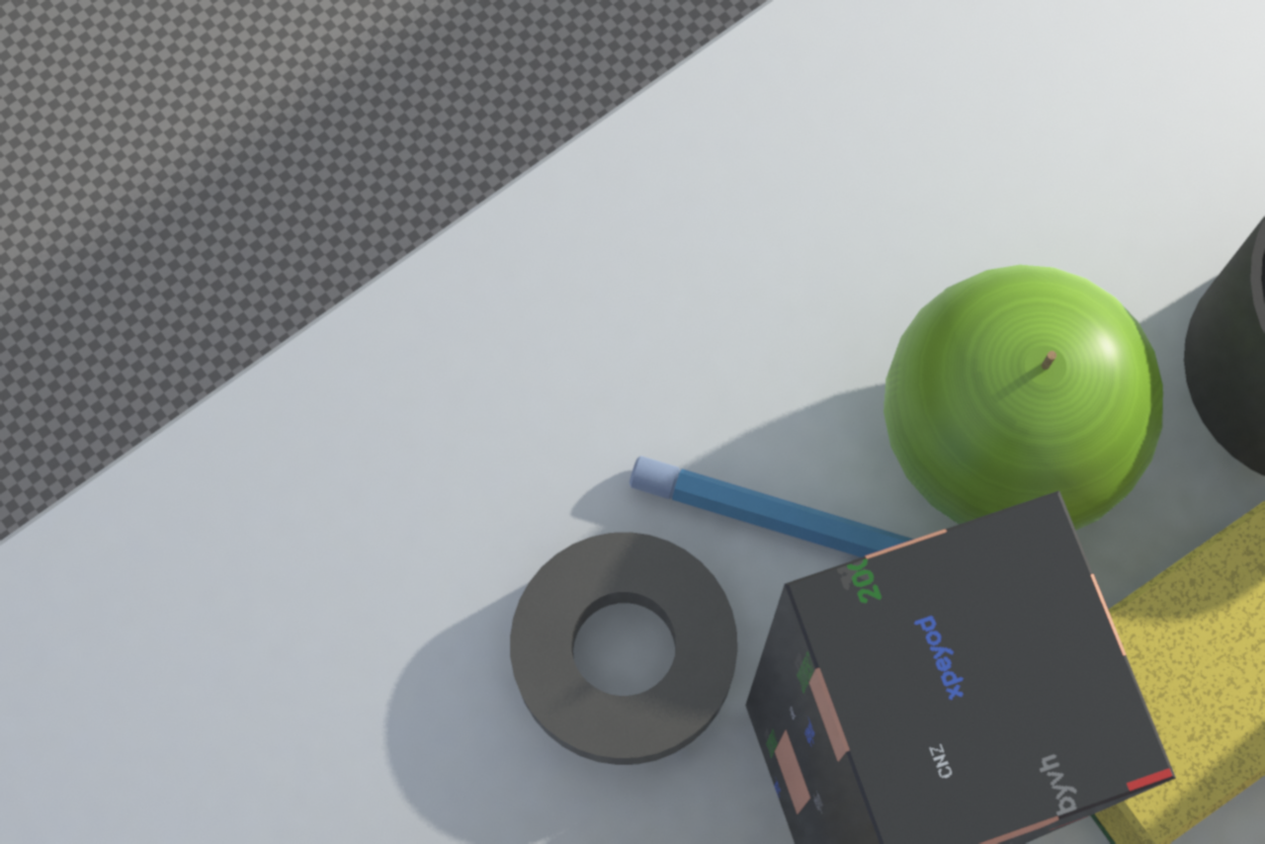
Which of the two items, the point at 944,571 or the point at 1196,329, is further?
the point at 1196,329

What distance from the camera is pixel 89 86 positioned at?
5.391 feet

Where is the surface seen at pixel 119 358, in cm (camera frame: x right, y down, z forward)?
(-38.6, -4.8, 158.3)

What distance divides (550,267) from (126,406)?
0.947m

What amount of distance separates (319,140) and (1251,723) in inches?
45.01

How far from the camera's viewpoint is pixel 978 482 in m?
0.612

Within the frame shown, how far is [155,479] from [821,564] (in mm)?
215

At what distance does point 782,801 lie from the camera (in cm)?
63.7

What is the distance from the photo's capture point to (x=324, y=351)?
68.7 cm

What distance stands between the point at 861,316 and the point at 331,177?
99.3 centimetres

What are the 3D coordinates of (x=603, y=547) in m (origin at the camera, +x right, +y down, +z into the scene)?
(-0.009, 0.039, 0.650)

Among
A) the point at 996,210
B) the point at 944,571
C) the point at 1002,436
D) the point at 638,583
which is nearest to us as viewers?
the point at 944,571

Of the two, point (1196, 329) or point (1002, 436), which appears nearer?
point (1002, 436)

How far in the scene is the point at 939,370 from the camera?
0.614m

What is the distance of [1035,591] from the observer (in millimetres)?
465

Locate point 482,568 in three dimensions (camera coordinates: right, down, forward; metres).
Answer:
(-0.047, 0.047, 0.667)

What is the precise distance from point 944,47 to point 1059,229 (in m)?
0.075

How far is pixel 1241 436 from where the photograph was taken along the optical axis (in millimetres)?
659

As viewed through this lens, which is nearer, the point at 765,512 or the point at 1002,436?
the point at 1002,436

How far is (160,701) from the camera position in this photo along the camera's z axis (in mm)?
657

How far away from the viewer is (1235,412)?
651mm

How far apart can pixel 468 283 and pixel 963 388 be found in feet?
0.576

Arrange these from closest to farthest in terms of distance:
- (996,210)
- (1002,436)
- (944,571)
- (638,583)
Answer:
(944,571)
(1002,436)
(638,583)
(996,210)
